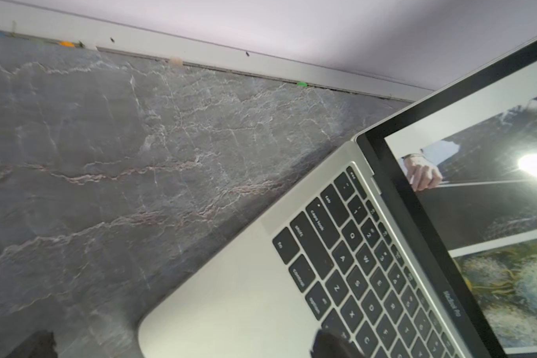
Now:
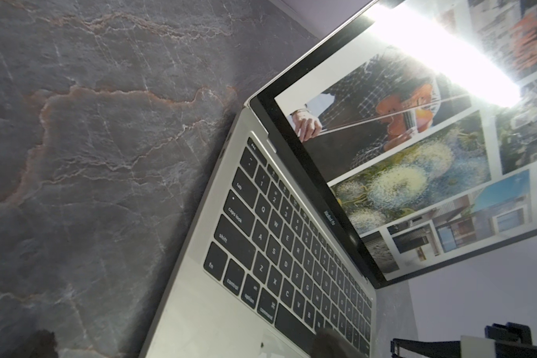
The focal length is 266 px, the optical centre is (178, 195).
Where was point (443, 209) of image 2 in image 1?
out of view
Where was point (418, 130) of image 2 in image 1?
out of view
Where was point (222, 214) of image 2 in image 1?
hidden
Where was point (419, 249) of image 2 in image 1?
out of view
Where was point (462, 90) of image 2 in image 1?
out of view
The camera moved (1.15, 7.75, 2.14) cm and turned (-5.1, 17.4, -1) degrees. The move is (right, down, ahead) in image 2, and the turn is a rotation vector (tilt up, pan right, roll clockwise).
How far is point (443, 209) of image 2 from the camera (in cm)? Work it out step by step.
Match in image 1: out of view, so can't triangulate
Estimated depth ≈ 24.6 cm
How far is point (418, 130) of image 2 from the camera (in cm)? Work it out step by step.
Match in image 1: out of view, so can't triangulate
Estimated depth ≈ 20.9 cm
